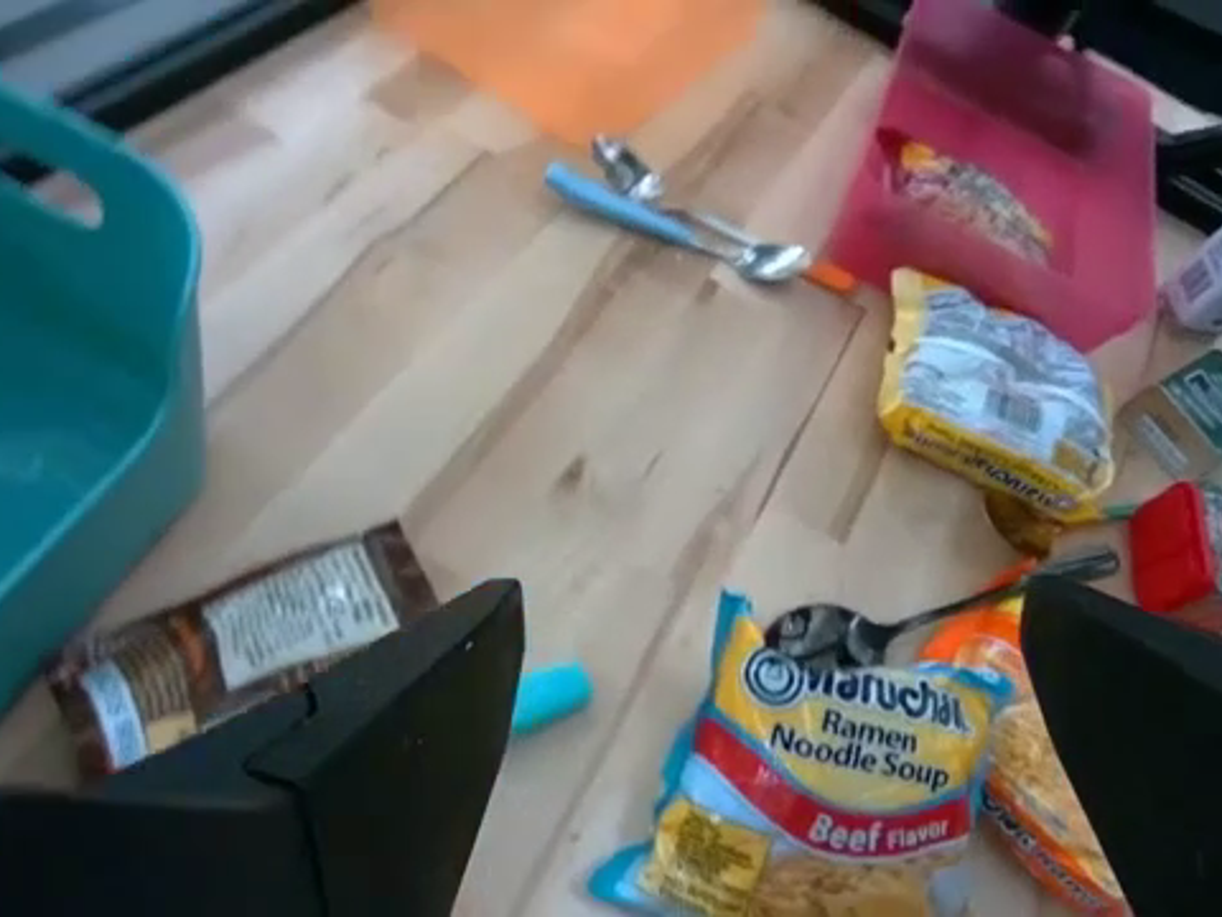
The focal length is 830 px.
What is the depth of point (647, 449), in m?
0.393
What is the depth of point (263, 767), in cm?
6.0
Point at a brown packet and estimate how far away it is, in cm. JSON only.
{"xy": [154, 678], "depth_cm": 26.6}
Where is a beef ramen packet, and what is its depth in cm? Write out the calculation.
Location: (815, 811)
Opposite edges: (673, 748), (968, 837)
Apparent size = √((968 − 673)² + (837 − 748)²) = 308 px
Physical size ≈ 11.0 cm
Depth = focal length × physical size / apparent size = 830 × 11.0 / 308 = 29.6 cm
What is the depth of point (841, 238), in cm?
49.2
